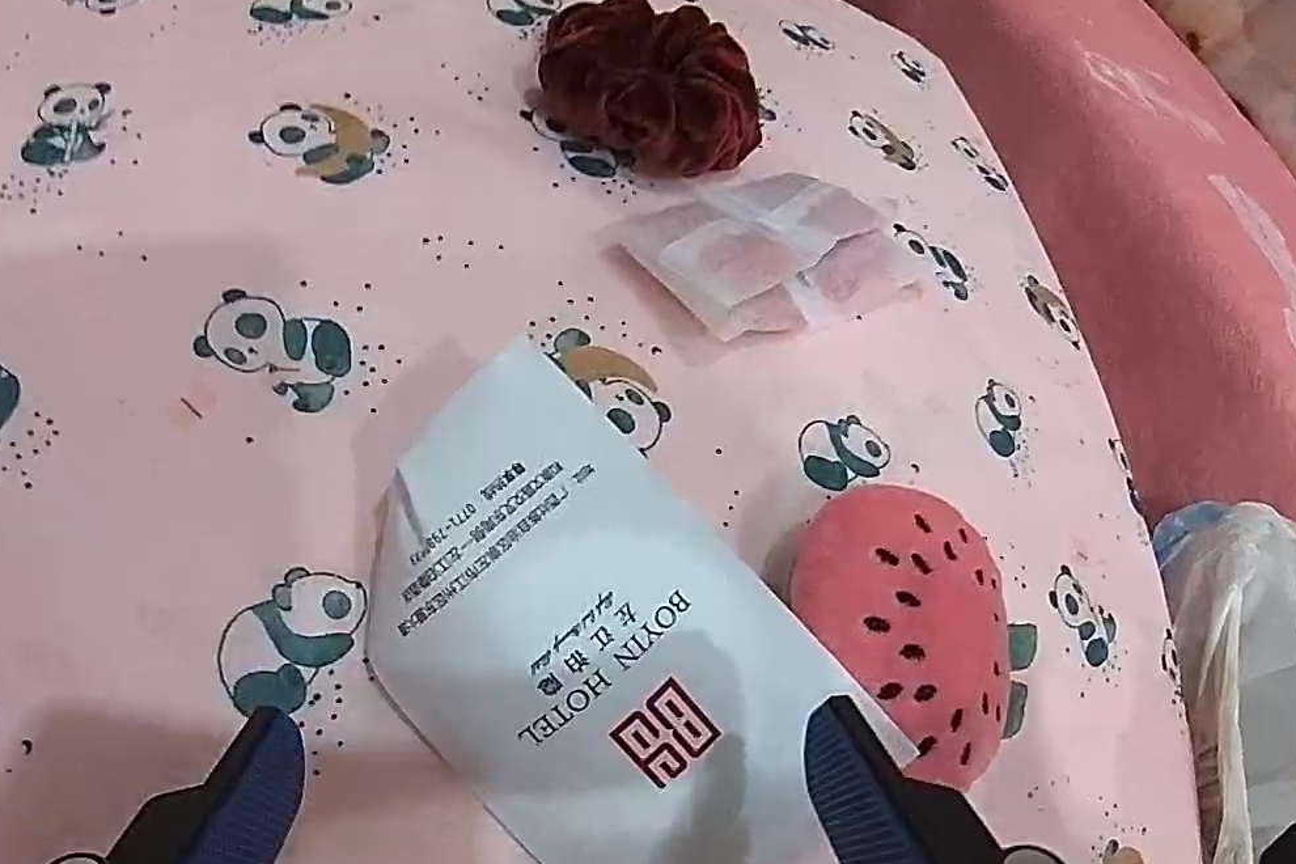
Camera-relative depth: does the maroon scrunchie at (644, 81) move closer or farther to get to the white paper label at (563, 625)? closer
Image-space vertical direction needed to move the white paper label at (563, 625) onto the maroon scrunchie at (644, 81): up or down? up
Does the white paper label at (563, 625) span less than 5 inches in width? Return a boolean. true
